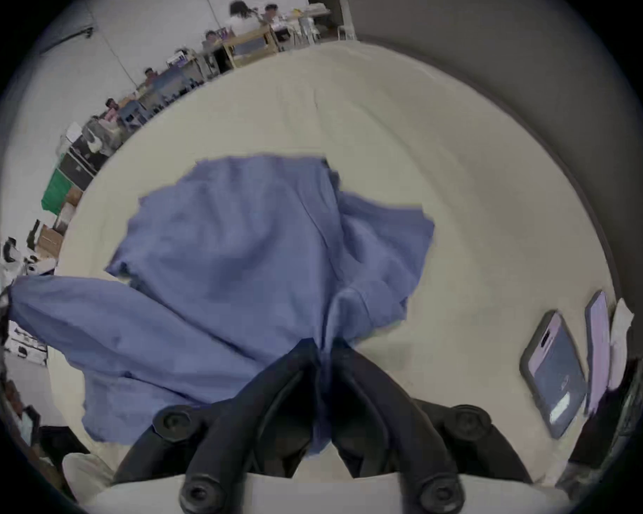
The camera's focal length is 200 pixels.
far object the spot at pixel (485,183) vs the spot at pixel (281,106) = spot at pixel (281,106)
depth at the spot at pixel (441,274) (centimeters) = 14.3
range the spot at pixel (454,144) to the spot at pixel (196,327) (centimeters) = 37.6
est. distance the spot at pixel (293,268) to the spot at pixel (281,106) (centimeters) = 29.8
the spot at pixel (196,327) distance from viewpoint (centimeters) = 18.2
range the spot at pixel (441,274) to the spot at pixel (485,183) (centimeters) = 13.1
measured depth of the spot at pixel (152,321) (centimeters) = 18.0
